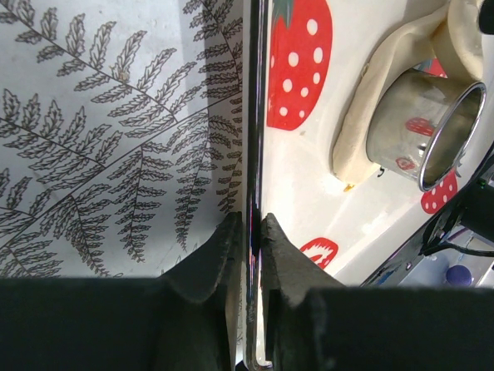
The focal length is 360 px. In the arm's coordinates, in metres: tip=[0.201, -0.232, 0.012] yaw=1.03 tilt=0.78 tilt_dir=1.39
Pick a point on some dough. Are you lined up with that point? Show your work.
Dough: at (399, 55)
Where the gripper would land if it went straight down: (242, 215)
Gap right in the image ~ 0.092 m
Gap up in the image ~ 0.051 m
Image right, in the arm's axes = (cos(yaw), sin(yaw)) = (cos(1.03), sin(1.03)) = (0.515, 0.857)
Image up, in the arm's axes = (-sin(yaw), cos(yaw)) = (-0.857, 0.515)
Move = gap right * image right + gap up * image up = 0.092 * (0.515, 0.857) + 0.051 * (-0.857, 0.515) = (0.004, 0.105) m
Target = tip + move = (0.201, -0.232) + (0.004, 0.105) = (0.205, -0.127) m
Distance to move = sqrt(0.004**2 + 0.105**2) = 0.105 m
Lined up (within 0.02 m)? 0.105 >= 0.02, so no
